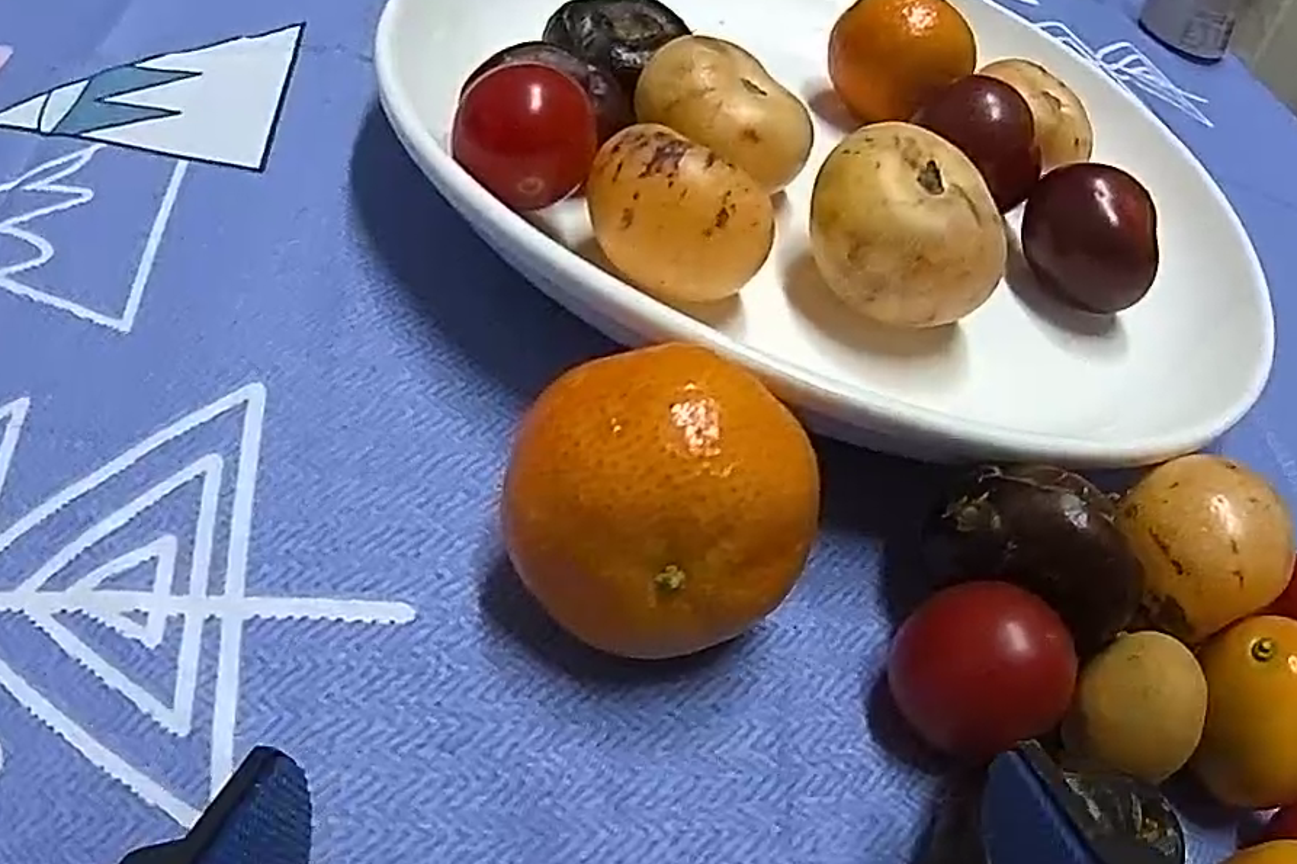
Edge to edge, the orange at pixel (664, 485) spans 4.6 centimetres.
The red fruit at pixel (979, 670) appears at a camera distance of 13.0 centimetres.
Measured in 3D, the distance from the orange at pixel (664, 485) to the white plate at pixel (1020, 381) is 12.1 centimetres.
